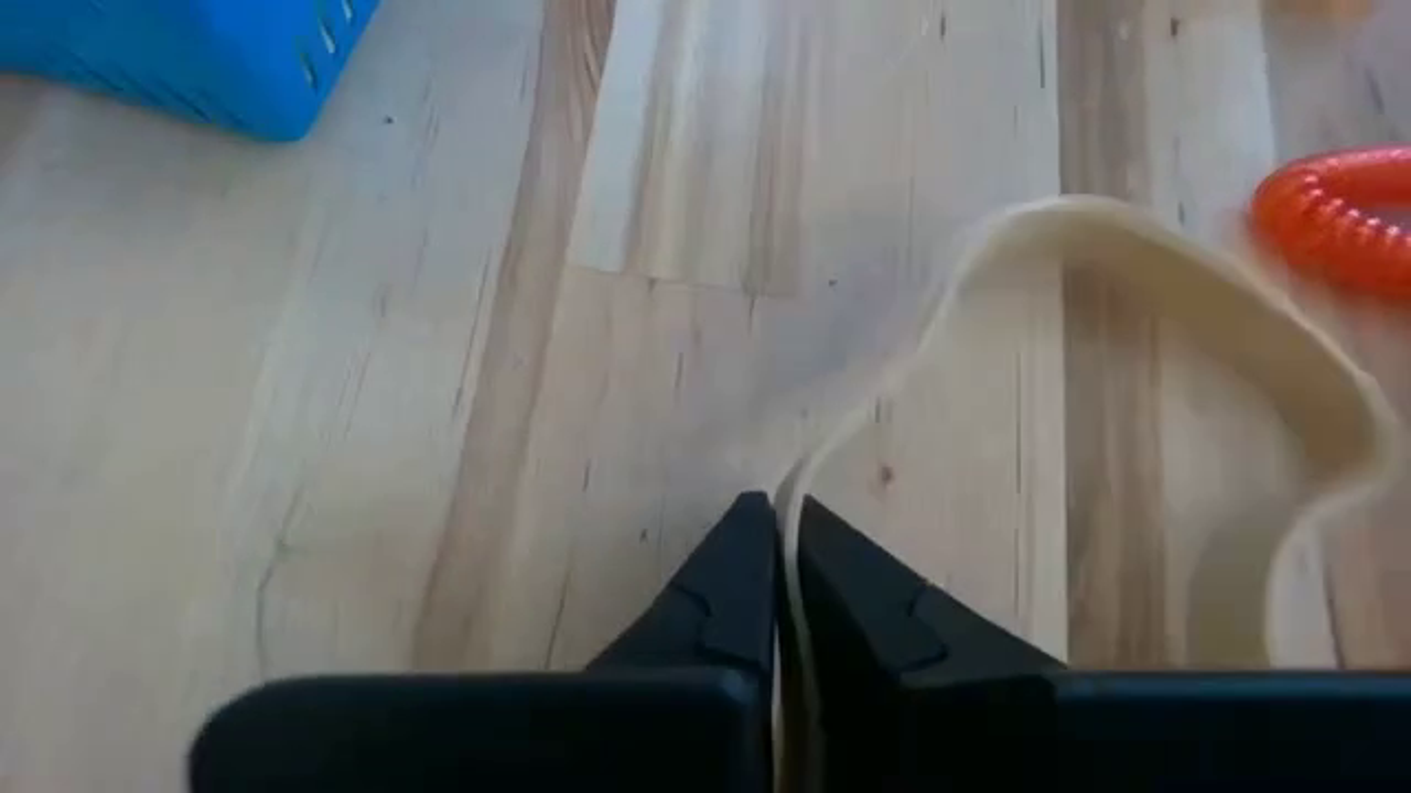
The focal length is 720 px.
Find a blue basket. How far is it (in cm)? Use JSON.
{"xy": [228, 62], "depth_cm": 10.3}
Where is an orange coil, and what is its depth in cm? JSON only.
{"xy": [1339, 243], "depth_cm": 12.7}
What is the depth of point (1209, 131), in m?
0.14
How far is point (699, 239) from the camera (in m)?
0.12
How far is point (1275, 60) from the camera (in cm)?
14.4
